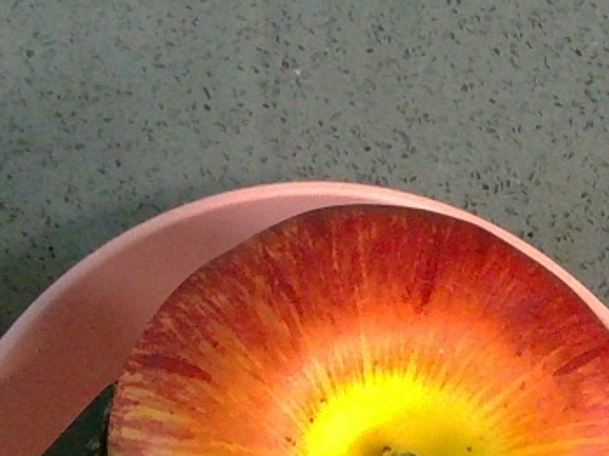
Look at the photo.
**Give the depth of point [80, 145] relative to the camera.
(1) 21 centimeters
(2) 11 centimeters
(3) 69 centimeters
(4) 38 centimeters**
(1)

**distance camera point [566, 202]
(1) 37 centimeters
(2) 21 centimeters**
(2)

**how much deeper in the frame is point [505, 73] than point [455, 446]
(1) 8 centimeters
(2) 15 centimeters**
(2)

